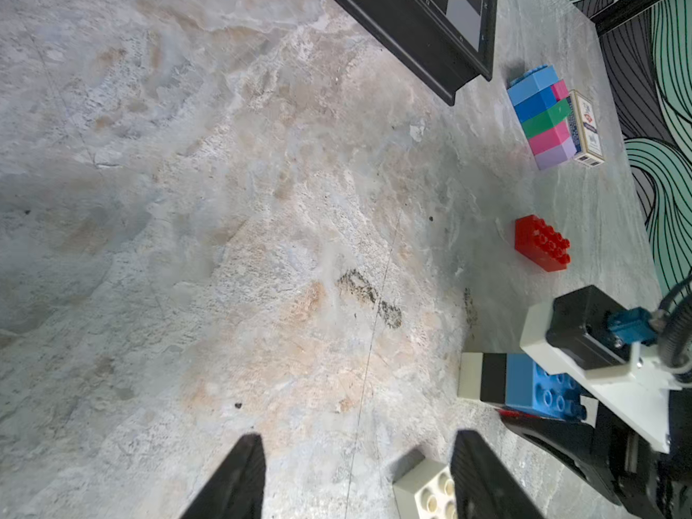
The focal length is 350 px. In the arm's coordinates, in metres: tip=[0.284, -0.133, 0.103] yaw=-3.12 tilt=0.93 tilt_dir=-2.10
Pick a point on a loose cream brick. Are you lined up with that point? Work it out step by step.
Loose cream brick: at (427, 504)
Where the gripper would land if lowered vertically: (242, 408)
Offset right in the image ≈ 0.102 m
Offset up in the image ≈ -0.052 m
Image right, in the arm's axes = (cos(yaw), sin(yaw)) = (cos(-3.12), sin(-3.12)) = (-1.000, -0.022)
Image up, in the arm's axes = (-sin(yaw), cos(yaw)) = (0.022, -1.000)
Move = offset right × image right + offset up × image up = 0.102 × (-1.000, -0.022) + (-0.052) × (0.022, -1.000) = (-0.103, 0.050) m
Target = tip + move = (0.284, -0.133) + (-0.103, 0.050) = (0.181, -0.083) m
Distance to move = √((-0.103)² + 0.050²) = 0.114 m
Lined up (within 0.02 m)? 0.114 ≥ 0.02, so no
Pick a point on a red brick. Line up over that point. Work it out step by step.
Red brick: at (542, 243)
Where the gripper would land if lowered vertically: (242, 408)
Offset right in the image ≈ 0.277 m
Offset up in the image ≈ 0.120 m
Image right, in the arm's axes = (cos(yaw), sin(yaw)) = (cos(-3.12), sin(-3.12)) = (-1.000, -0.022)
Image up, in the arm's axes = (-sin(yaw), cos(yaw)) = (0.022, -1.000)
Move = offset right × image right + offset up × image up = 0.277 × (-1.000, -0.022) + 0.120 × (0.022, -1.000) = (-0.274, -0.126) m
Target = tip + move = (0.284, -0.133) + (-0.274, -0.126) = (0.010, -0.259) m
Distance to move = √((-0.274)² + (-0.126)²) = 0.302 m
Already lined up (within 0.02 m)? 0.302 ≥ 0.02, so no
